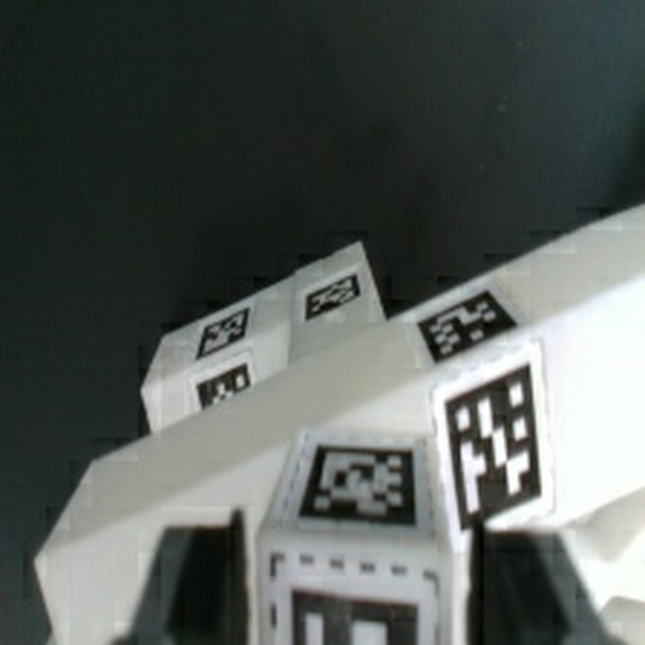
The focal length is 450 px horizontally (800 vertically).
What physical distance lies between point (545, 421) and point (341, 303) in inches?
2.85

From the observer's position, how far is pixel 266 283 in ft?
0.65

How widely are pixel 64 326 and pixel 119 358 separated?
0.02m

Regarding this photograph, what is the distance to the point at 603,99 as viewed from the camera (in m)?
0.19

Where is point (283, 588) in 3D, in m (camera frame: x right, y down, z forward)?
(-0.006, 0.021, 0.064)

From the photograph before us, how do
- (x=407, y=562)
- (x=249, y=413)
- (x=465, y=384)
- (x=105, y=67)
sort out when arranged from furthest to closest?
(x=105, y=67) → (x=249, y=413) → (x=465, y=384) → (x=407, y=562)

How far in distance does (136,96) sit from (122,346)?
0.202 ft

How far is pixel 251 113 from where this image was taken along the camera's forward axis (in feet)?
0.62

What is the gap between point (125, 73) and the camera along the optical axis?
18.5 centimetres

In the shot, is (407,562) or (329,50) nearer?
(407,562)

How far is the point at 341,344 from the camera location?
13.1 cm

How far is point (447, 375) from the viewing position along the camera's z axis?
10.3cm

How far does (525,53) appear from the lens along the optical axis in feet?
0.62

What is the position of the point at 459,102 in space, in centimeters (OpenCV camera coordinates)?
(5.5, -5.1, 19.0)

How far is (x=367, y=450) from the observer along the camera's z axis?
8.1 cm

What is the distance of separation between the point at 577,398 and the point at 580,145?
0.12 m

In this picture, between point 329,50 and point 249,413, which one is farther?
point 329,50

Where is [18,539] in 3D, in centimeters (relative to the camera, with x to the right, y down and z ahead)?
(-14.6, 5.9, 21.6)

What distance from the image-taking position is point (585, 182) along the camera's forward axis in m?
0.20

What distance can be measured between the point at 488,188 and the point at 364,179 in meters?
0.05

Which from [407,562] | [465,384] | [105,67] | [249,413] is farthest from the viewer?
[105,67]

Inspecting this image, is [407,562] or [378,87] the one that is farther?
[378,87]

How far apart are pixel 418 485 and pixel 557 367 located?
0.05m
